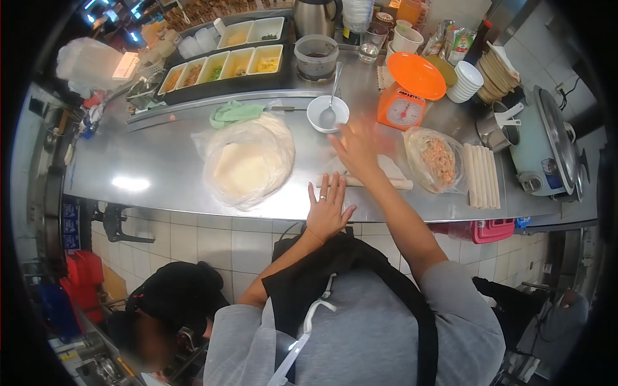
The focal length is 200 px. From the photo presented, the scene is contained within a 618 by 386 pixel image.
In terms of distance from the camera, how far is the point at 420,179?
46.8 centimetres

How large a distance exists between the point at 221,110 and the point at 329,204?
402 mm

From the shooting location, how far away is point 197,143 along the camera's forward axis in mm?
474

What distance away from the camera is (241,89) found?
518 millimetres

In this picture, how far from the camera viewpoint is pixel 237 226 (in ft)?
4.372

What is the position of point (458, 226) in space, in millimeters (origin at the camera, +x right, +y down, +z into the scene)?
(808, 184, 861)

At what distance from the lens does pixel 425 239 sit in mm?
299

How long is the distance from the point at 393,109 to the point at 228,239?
133.8 cm

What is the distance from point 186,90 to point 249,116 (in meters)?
0.278

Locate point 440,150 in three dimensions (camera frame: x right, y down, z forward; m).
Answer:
(0.350, -0.118, 0.445)

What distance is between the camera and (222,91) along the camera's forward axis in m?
0.515

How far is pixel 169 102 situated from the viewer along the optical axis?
1.750 feet

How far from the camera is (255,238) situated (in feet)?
4.356

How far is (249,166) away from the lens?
1.607ft

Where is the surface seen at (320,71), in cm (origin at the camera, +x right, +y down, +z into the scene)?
(2.3, -34.5, 48.6)
